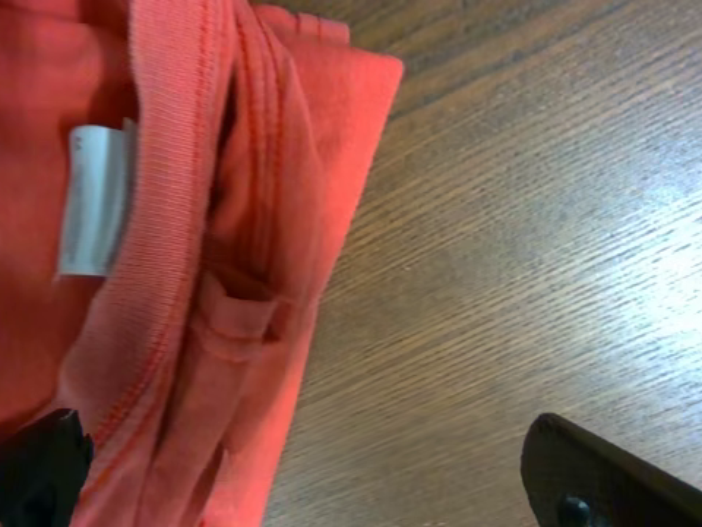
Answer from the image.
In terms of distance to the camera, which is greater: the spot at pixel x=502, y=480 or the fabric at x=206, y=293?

spot at pixel x=502, y=480

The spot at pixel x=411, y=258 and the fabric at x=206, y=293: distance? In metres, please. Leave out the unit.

0.080

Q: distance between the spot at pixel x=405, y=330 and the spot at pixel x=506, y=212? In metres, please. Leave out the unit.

0.052

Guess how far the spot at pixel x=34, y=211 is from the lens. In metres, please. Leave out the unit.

0.104

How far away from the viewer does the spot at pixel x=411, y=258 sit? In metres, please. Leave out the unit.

0.164

